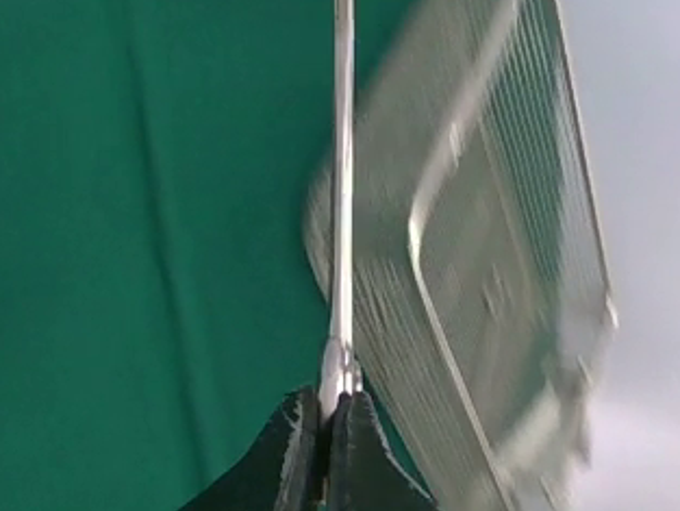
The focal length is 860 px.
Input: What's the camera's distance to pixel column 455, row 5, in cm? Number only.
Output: 48.5
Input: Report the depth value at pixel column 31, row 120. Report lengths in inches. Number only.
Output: 11.1
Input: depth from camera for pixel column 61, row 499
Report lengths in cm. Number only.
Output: 29.9
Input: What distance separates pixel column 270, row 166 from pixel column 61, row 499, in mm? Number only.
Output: 172
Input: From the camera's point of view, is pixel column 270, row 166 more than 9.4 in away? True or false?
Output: true
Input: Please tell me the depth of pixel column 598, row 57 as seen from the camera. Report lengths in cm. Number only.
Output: 81.2
